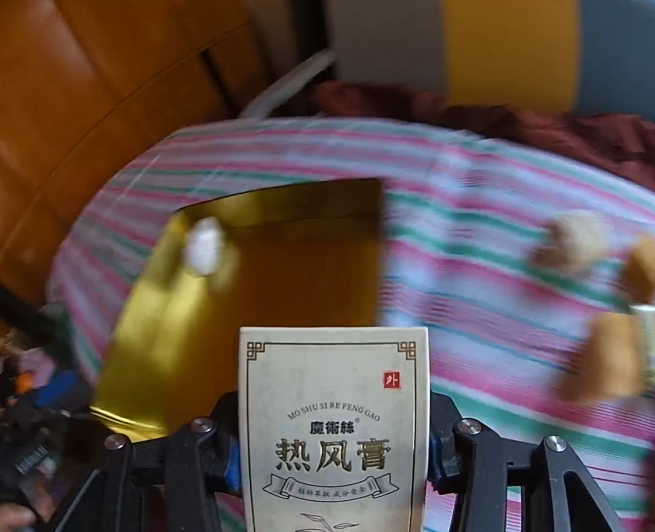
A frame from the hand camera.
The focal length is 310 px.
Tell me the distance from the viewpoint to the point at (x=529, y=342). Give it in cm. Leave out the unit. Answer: 20
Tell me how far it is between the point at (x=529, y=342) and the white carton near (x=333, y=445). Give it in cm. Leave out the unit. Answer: 21
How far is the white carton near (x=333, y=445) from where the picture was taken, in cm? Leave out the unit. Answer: 7
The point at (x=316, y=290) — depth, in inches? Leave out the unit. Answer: 11
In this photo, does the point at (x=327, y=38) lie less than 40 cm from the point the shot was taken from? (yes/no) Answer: no
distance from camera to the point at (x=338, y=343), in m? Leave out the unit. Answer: 0.08
